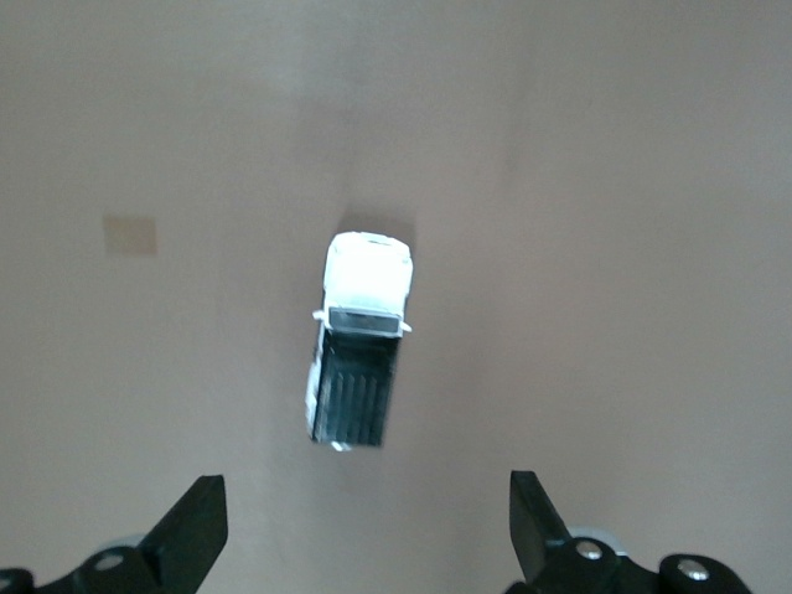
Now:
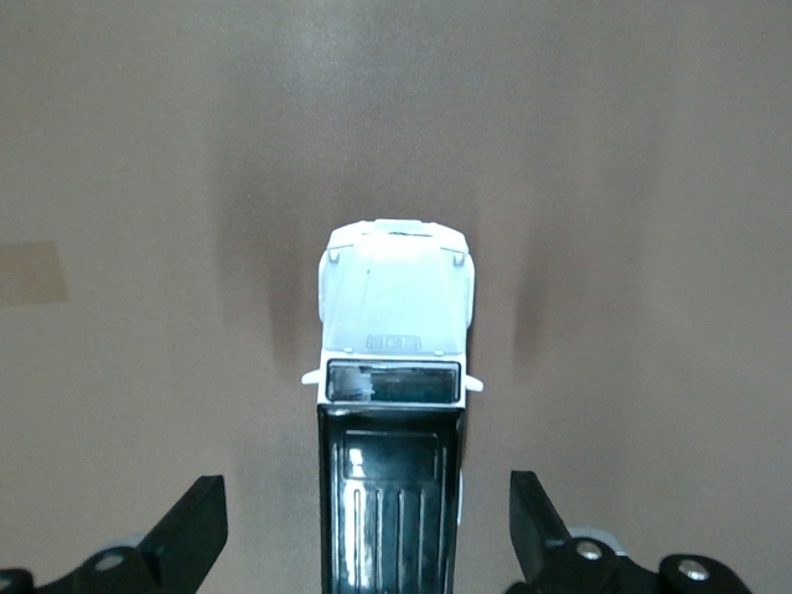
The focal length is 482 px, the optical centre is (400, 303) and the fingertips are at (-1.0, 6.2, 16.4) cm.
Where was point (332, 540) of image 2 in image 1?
[325, 399]
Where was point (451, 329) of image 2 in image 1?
[397, 297]
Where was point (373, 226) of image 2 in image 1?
[359, 235]
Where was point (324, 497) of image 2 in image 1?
[321, 377]
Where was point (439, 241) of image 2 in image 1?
[395, 248]
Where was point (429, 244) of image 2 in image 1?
[390, 249]
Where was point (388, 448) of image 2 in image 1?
[358, 353]
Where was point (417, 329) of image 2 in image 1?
[378, 295]
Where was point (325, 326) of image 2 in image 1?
[332, 288]
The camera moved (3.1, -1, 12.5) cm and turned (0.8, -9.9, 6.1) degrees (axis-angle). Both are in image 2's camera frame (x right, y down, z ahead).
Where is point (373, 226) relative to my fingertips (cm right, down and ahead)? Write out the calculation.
In image 1: (359, 235)
Lens distortion: small
Corrected for the turn = (359, 235) rotated by (-0.8, 9.9, -6.1) degrees = (436, 242)
Parallax in x = 436 - 373 = 63 px
Pixels from centre = 436 - 400 = 36 px
Depth = (focal length * move right - pixels from centre * move ahead) / parallax = (482 * 3.1 - 36 * 12.5) / 63 = (1494.2 - 450) / 63 = 1044.2 / 63 = 16.6 cm
Right of the camera = (x - centre x) * depth / focal length = (373 - 400) * 16.6 / 482 = -0.9 cm
Down from the camera = (y - centre y) * depth / focal length = (226 - 303) * 16.6 / 482 = -2.7 cm
From the fingertips = (right, down, depth) - fingertips = (-0.9, -2.7, 16.6) - (-1.0, 6.2, 16.4) = (0.1, -8.9, 0.2) cm
Between the fingers? no
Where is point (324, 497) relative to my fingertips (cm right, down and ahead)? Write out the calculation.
In image 1: (321, 377)
Lens distortion: small
Corrected for the turn = (321, 377) rotated by (-0.8, 9.9, -6.1) degrees = (413, 386)
Parallax in y = 386 - 497 = -111 px
Pixels from centre = 386 - 303 = 83 px
Depth = (focal length * move down - pixels from centre * move ahead) / parallax = (482 * (-1) - 83 * 12.5) / (-111) = (-482 - 1037.5) / (-111) = -1519.5 / (-111) = 13.7 cm
Right of the camera = (x - centre x) * depth / focal length = (324 - 400) * 13.7 / 482 = -2.2 cm
Down from the camera = (y - centre y) * depth / focal length = (497 - 303) * 13.7 / 482 = 5.5 cm
From the fingertips = (right, down, depth) - fingertips = (-2.2, 5.5, 13.7) - (-1.0, 6.2, 16.4) = (-1.2, -0.7, -2.7) cm
Between the fingers? maybe
